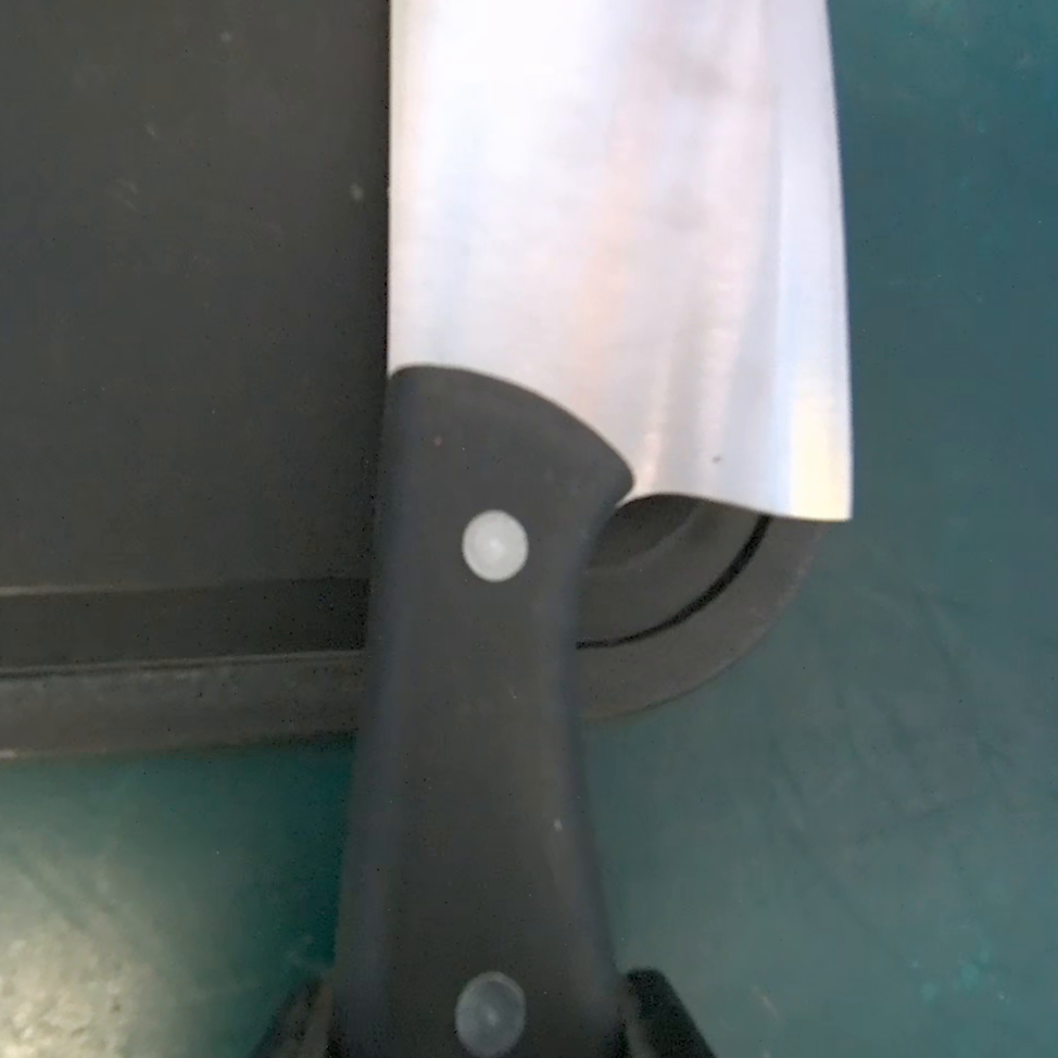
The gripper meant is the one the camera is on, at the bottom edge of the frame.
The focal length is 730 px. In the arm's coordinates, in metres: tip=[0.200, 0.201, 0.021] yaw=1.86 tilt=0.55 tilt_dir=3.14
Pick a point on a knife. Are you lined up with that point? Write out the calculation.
Knife: pixel (617, 219)
Spot straight below the gripper: (455, 1042)
Gap right in the image ≈ 0.023 m
Gap up in the image ≈ 0.107 m
Image right, in the arm's axes = (cos(yaw), sin(yaw)) = (cos(1.86), sin(1.86)) = (-0.285, 0.958)
Image up, in the arm's axes = (-sin(yaw), cos(yaw)) = (-0.958, -0.285)
Move = gap right × image right + gap up × image up = 0.023 × (-0.285, 0.958) + 0.107 × (-0.958, -0.285) = (-0.109, -0.008) m
New position = tip + move = (0.200, 0.201) + (-0.109, -0.008) = (0.091, 0.193) m
Length of the move = √((-0.109)² + (-0.008)²) = 0.109 m
Lined up (within 0.02 m)? 0.109 ≥ 0.02, so no
